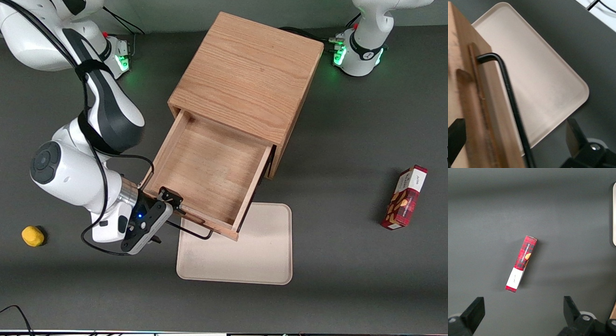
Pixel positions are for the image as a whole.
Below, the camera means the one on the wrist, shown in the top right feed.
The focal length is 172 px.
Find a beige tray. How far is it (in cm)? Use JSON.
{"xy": [544, 84], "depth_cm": 45.4}
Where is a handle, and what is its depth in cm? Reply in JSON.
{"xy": [512, 99], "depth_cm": 19.3}
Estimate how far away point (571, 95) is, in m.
0.435
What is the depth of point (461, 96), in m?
0.164
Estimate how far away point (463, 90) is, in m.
0.171
